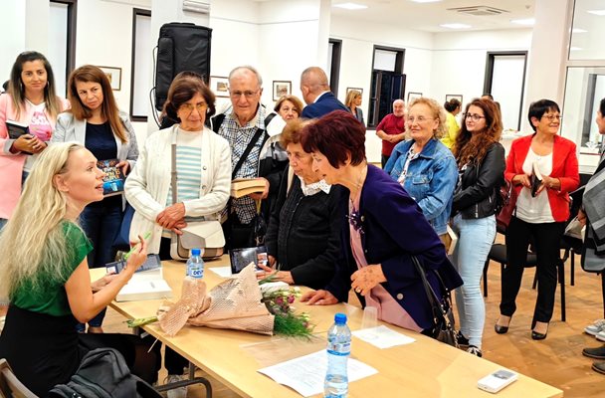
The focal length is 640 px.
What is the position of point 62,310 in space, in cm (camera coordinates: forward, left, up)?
(226, 86, -40)

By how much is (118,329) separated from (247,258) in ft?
5.63

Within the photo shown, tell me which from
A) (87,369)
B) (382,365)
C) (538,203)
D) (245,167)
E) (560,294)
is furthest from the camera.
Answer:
(560,294)

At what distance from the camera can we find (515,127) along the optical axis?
15086mm

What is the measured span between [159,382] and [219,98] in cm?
928

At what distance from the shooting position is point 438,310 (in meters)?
2.45

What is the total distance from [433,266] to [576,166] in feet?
8.72

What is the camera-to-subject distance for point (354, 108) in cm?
1092

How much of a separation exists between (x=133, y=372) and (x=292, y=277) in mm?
813

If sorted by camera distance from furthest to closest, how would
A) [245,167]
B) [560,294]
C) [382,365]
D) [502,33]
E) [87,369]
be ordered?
1. [502,33]
2. [560,294]
3. [245,167]
4. [382,365]
5. [87,369]

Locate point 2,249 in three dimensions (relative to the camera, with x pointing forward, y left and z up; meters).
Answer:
(2.27, 1.07, -0.18)

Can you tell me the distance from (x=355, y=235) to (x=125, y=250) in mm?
1829

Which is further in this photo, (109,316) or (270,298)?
(109,316)

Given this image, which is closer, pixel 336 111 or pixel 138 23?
pixel 336 111

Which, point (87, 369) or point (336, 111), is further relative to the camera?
point (336, 111)

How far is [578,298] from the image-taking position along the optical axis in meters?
6.05

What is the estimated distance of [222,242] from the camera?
132 inches

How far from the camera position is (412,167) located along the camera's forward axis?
3811mm

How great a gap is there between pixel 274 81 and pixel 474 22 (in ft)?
16.2

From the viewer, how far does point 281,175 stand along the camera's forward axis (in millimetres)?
3674

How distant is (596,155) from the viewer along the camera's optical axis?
761 centimetres

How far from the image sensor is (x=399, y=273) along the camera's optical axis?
7.90ft

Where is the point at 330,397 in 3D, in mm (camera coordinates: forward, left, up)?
(1820, -81, -569)
